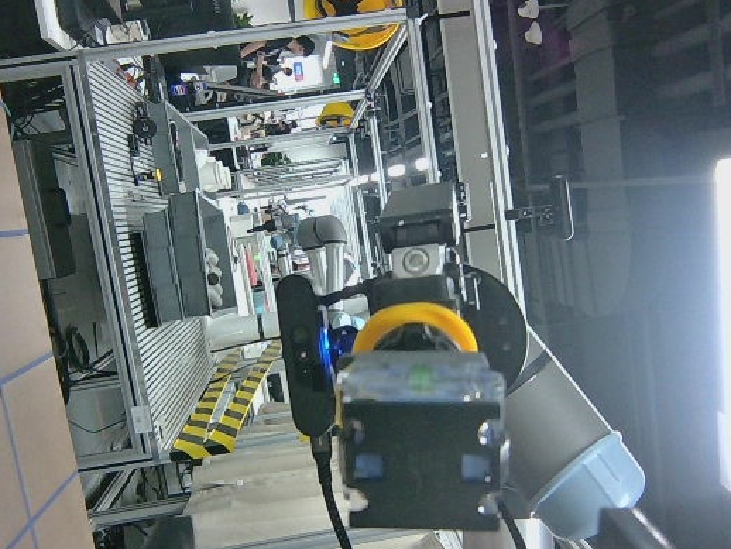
Could you check if the point at <639, 491> is closer to the camera than 0.3 m?
=> No.
Please tell me the depth of the point at <106, 139> as seen from the camera. Answer in a sentence.
=> From the viewpoint of this photo, the point at <106, 139> is 1.90 m away.
How far into the scene is the point at <115, 71>, counting from the camera? Answer in a sentence.
=> The range from the camera to the point at <115, 71> is 2.11 m.
Which is at a greater distance from the camera, the point at <148, 122> or the point at <531, 467>? Answer in a sentence.
=> In terms of distance to the camera, between the point at <148, 122> and the point at <531, 467> the larger belongs to the point at <148, 122>.
please estimate depth for the point at <332, 352>
Answer in a sentence.
=> From the lens, the point at <332, 352> is about 0.35 m away.
From the camera, how far is the point at <198, 394>? Answer in a sentence.
=> Relative to the camera, the point at <198, 394> sits at a depth of 2.71 m.
The point at <148, 122> to the point at <106, 139>, how far? Answer in a sentence.
=> The actual distance between the point at <148, 122> and the point at <106, 139> is close to 0.46 m.
